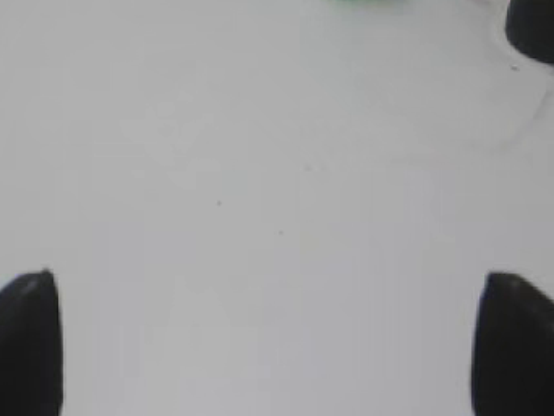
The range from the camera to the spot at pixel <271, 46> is 53.8 cm.
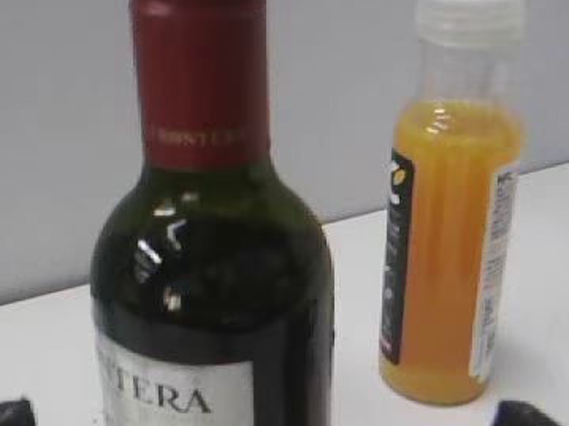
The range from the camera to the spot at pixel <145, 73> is 17.9 cm.
